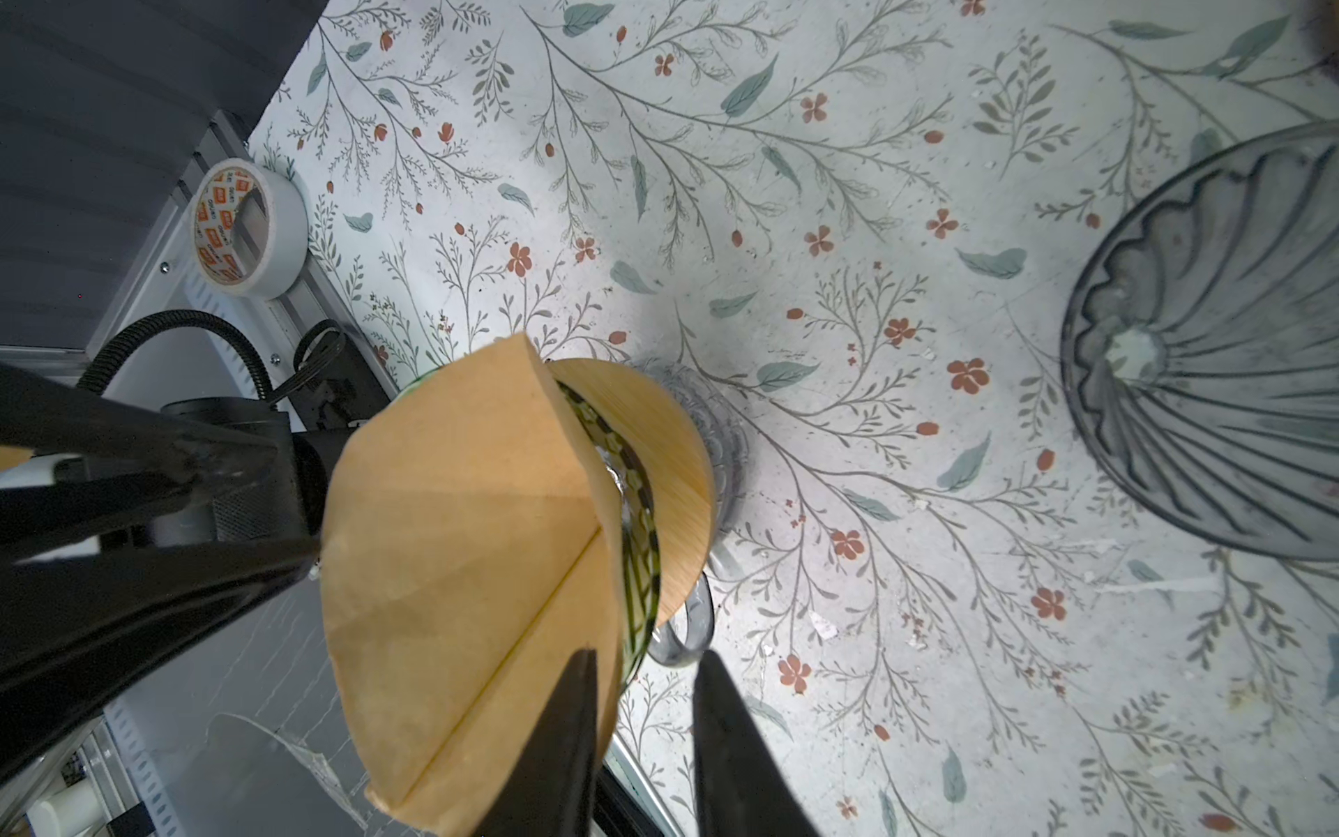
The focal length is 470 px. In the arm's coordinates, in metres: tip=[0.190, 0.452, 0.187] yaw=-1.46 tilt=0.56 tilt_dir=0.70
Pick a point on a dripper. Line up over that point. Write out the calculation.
Dripper: pixel (678, 450)
Where the gripper would land: (707, 566)
Gap right in the image ≈ -0.010 m
Gap up in the image ≈ 0.036 m
Image right, in the arm's axes = (cos(yaw), sin(yaw)) = (cos(-1.46), sin(-1.46)) = (0.111, -0.994)
Image up, in the arm's axes = (-sin(yaw), cos(yaw)) = (0.994, 0.111)
Move = gap right * image right + gap up * image up = -0.010 * (0.111, -0.994) + 0.036 * (0.994, 0.111) = (0.035, 0.014) m
Goal = tip + move = (0.190, 0.452) + (0.035, 0.014) = (0.225, 0.466) m
Distance to move = sqrt(0.035^2 + 0.014^2) = 0.038 m
Lined up before the move (within 0.02 m)? 0.038 >= 0.02, so no
